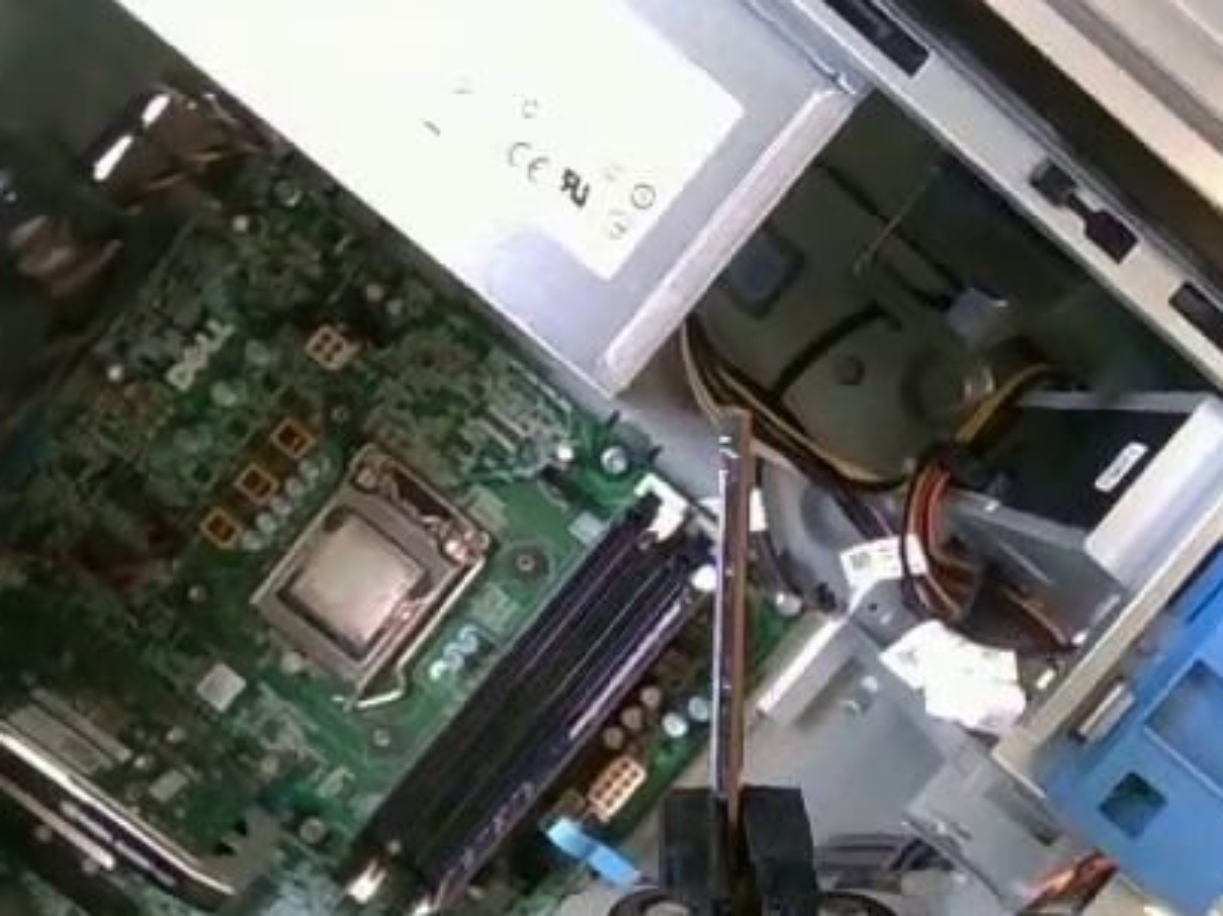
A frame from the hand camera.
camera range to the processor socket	38.1 cm
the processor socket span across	6.7 cm
